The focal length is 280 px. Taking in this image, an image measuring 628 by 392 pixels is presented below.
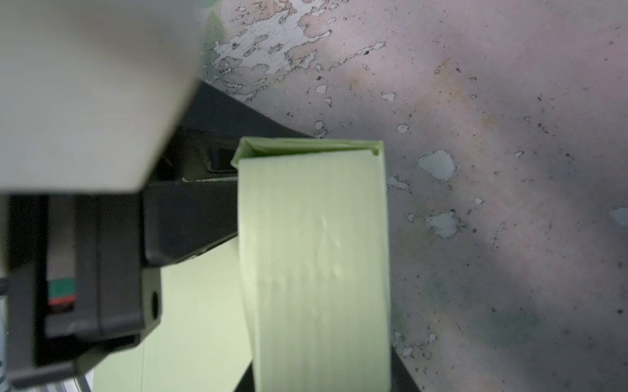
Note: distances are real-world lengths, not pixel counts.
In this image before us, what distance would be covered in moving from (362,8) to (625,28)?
0.528 feet

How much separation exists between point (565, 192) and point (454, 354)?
0.361 ft

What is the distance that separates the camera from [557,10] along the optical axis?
0.565ft

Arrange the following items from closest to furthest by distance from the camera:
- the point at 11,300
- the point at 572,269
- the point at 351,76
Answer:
1. the point at 11,300
2. the point at 572,269
3. the point at 351,76

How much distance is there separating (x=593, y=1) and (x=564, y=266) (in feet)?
0.510

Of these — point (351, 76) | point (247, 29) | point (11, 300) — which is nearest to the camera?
point (11, 300)

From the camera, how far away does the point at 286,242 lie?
2.80 inches

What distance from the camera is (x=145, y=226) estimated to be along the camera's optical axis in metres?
0.073

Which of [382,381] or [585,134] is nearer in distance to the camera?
[382,381]

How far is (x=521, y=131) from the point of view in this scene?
16.8cm

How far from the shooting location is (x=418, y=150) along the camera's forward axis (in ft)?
0.591

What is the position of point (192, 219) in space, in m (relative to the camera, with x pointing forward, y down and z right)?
(0.079, 0.006, -0.034)

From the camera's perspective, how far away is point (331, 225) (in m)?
0.072

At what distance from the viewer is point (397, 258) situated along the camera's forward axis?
0.174 m

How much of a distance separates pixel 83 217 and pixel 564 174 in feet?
0.734

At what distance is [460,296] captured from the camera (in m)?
0.163

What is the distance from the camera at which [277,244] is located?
2.79 inches

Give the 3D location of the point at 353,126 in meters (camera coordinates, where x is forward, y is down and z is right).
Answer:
(0.192, -0.045, 0.028)

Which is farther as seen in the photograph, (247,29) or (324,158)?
(247,29)

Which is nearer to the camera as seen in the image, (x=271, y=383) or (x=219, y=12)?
(x=271, y=383)

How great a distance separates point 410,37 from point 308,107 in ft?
0.275

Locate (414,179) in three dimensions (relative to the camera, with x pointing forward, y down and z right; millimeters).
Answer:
(178, -10, 65)

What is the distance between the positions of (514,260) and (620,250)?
2.09 inches
